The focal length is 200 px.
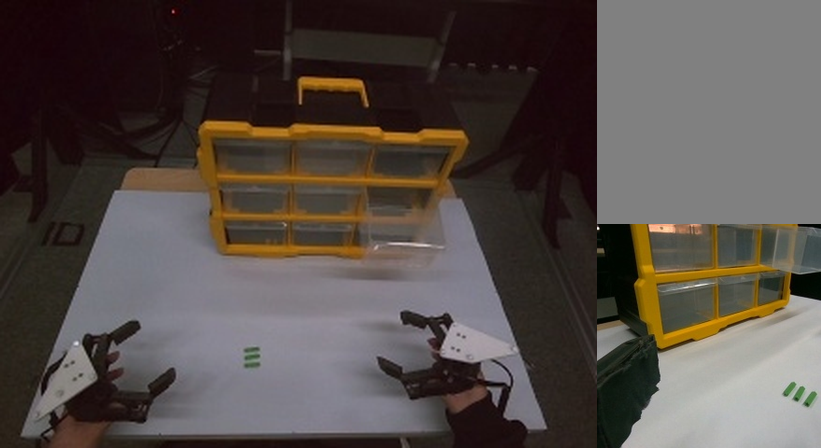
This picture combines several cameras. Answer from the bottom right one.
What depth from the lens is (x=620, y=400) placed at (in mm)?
71

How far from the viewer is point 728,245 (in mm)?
371

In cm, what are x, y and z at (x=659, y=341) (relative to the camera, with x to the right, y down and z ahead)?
(-7.4, 0.9, 32.9)

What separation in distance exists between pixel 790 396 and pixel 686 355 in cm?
17.0

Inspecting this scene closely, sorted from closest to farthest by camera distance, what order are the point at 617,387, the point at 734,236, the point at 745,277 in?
the point at 617,387, the point at 734,236, the point at 745,277

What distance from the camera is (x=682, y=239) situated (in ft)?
1.03

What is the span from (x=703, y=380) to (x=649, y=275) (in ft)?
0.52

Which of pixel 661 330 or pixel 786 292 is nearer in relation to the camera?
pixel 661 330

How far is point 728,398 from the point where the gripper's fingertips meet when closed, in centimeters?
13.6

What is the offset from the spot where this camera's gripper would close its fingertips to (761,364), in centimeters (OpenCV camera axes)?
(5.2, 3.5, 18.3)

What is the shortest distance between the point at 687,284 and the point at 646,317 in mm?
82

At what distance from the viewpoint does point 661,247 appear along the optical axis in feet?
0.98

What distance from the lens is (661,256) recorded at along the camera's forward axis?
0.30 meters

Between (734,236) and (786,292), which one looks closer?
(734,236)

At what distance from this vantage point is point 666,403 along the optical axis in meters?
0.23

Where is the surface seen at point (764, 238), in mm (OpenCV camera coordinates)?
(116, -204, 410)

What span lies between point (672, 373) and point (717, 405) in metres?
0.09

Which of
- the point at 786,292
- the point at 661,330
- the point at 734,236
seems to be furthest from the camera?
the point at 786,292

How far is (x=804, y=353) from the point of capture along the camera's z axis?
1.044 ft

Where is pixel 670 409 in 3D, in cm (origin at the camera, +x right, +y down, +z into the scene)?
(-4.0, 7.8, 22.2)

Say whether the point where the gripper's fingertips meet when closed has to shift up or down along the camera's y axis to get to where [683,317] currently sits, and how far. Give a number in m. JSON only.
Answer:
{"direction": "up", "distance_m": 0.039}

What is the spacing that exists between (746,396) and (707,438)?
0.07 metres

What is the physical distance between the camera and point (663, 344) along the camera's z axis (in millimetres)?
334

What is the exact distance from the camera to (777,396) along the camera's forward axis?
0.23 metres

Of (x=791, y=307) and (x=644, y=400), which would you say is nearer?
(x=644, y=400)

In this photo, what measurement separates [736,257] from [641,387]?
364mm

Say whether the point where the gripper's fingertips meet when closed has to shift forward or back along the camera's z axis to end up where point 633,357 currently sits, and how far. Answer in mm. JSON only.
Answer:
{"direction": "back", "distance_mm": 32}
